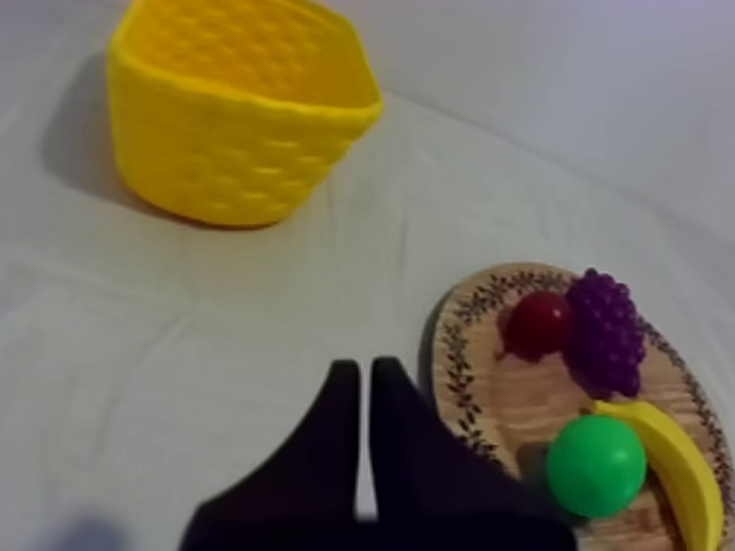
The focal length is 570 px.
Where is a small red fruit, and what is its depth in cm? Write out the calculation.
Location: (537, 330)
Edges: (536, 292), (536, 358)
Span in the image = 358 - 292 = 66 px
Physical span ≈ 5.2 cm
Depth = focal length × physical span / span in the image = 570 × 5.2 / 66 = 44.9 cm
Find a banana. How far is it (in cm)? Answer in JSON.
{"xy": [678, 462], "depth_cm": 37.2}
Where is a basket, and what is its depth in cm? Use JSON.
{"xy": [247, 98], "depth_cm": 32.3}
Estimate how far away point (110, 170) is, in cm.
42.1
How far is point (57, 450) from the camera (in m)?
0.255
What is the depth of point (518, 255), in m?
0.550
